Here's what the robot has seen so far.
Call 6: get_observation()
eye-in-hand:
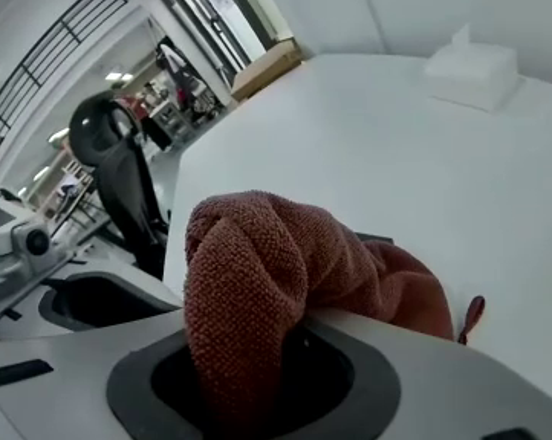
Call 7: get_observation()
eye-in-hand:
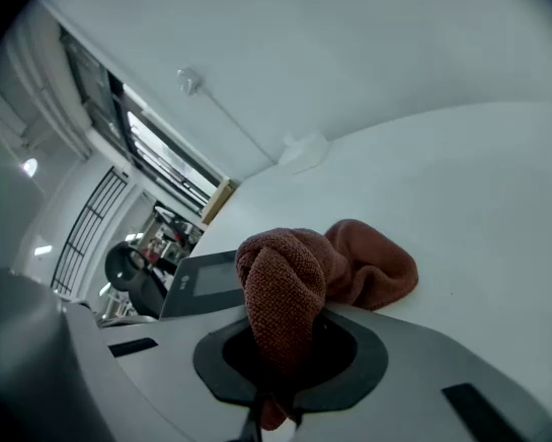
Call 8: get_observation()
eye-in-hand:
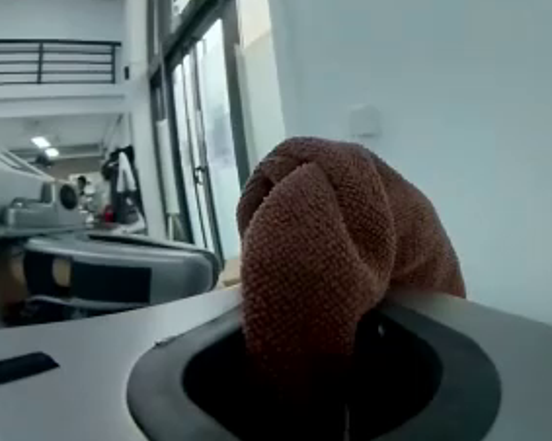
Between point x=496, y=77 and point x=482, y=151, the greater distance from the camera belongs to point x=482, y=151.
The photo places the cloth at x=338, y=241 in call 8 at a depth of 7 cm.
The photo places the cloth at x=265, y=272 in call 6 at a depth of 7 cm.
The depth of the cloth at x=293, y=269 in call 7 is 7 cm.
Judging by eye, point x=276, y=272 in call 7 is 7 cm from the camera.
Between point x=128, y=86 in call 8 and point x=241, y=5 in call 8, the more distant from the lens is point x=128, y=86 in call 8.
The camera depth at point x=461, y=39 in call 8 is 49 cm.
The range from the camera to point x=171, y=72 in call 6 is 296 cm.
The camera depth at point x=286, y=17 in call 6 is 61 cm.
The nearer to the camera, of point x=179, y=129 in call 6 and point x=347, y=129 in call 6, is point x=347, y=129 in call 6.
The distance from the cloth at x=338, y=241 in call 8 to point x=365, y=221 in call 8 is 1 cm.
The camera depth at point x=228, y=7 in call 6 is 138 cm.
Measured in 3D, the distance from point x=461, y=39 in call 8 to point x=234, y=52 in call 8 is 175 cm.
